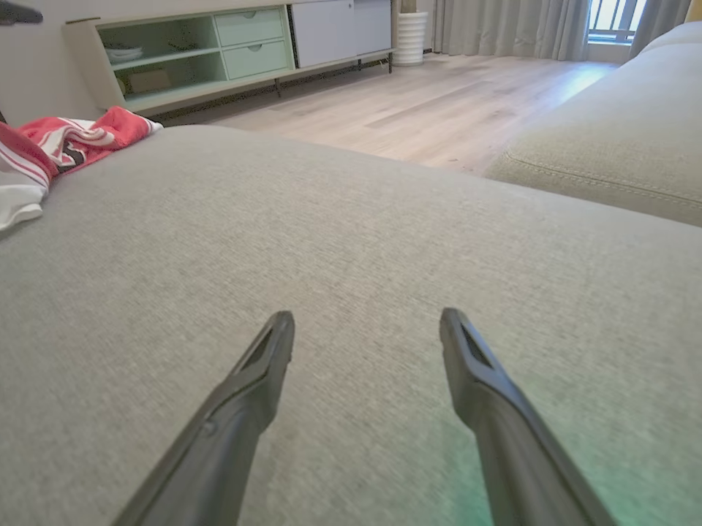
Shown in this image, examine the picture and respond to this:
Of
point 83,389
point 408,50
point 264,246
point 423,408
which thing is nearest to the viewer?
point 423,408

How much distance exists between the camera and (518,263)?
16.5 centimetres

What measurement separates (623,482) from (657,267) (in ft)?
0.387

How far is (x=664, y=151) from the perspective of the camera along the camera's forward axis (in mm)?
349

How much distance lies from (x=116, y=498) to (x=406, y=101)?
2280 mm

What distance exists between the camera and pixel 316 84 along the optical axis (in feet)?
8.755

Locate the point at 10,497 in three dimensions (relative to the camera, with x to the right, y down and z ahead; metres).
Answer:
(-0.101, 0.069, 0.098)

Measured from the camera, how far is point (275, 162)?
12.41 inches

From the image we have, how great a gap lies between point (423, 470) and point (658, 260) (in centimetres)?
15.9

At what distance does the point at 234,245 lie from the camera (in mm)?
196

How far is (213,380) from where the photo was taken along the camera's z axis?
0.405ft

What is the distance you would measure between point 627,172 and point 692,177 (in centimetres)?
5.3

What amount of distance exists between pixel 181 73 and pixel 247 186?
218.4 cm

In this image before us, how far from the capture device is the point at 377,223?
0.205 m

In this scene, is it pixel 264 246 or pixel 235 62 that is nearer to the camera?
pixel 264 246

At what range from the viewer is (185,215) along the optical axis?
0.234 m

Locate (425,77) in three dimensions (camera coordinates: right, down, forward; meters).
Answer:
(0.533, -1.313, 2.635)

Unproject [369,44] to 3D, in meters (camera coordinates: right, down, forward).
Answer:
(0.130, -1.510, 2.594)

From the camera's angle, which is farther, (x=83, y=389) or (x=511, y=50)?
(x=511, y=50)

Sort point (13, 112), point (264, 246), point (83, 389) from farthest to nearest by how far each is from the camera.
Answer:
point (13, 112)
point (264, 246)
point (83, 389)

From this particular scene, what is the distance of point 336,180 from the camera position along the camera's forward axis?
270 mm

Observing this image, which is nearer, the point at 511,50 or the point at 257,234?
the point at 257,234

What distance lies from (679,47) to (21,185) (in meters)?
1.351
